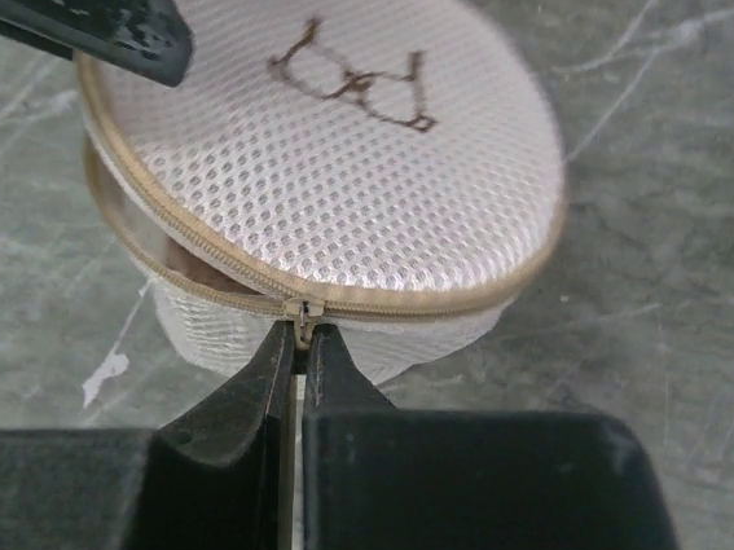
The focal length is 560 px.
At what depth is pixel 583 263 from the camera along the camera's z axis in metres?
0.30

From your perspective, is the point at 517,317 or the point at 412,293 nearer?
the point at 412,293

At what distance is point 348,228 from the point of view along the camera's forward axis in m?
0.15

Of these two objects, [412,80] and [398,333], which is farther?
[412,80]

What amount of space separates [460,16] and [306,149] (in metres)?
0.09

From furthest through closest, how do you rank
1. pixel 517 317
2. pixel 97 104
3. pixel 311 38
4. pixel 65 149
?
pixel 65 149
pixel 517 317
pixel 311 38
pixel 97 104

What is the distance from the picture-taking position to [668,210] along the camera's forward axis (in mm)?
306

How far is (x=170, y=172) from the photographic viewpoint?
13.6 cm

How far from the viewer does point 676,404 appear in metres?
0.28

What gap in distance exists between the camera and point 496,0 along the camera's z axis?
349mm

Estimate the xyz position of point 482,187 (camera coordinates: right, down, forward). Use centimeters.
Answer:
(3.4, -2.6, 17.0)

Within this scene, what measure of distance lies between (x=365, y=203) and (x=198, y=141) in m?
0.05

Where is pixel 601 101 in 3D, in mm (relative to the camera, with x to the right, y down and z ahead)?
(133, -99, 326)

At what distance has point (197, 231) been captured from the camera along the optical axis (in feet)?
0.43

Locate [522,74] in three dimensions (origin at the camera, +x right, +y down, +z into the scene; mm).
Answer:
(55, -72, 203)

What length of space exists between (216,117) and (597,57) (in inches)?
10.51

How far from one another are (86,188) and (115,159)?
220 millimetres

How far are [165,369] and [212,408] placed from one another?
8.86 inches

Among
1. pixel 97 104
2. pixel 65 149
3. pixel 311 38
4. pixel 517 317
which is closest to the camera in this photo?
pixel 97 104

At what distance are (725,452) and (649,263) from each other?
3.74 inches

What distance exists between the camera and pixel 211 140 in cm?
14.6

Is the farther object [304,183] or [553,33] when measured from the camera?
[553,33]

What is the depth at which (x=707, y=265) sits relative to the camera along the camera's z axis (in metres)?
0.30
